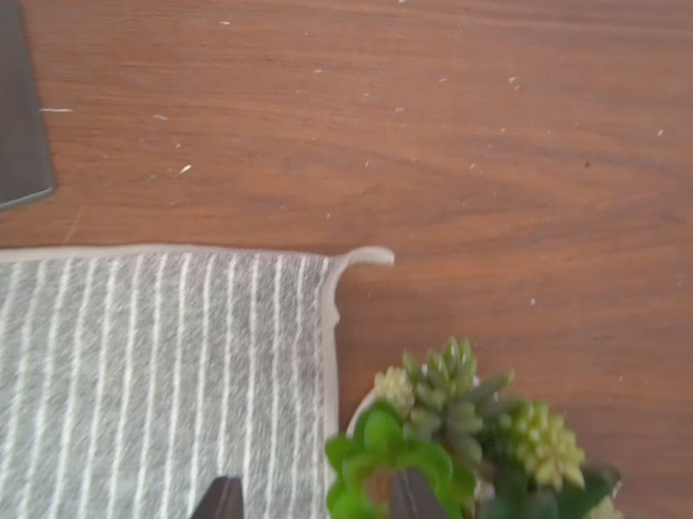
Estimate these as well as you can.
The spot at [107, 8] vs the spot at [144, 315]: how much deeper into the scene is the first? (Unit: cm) 6.3 centimeters
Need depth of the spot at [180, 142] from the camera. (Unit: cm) 25.9 centimeters
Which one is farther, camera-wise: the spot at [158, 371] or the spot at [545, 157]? The spot at [545, 157]
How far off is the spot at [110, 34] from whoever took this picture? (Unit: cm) 27.8 centimeters
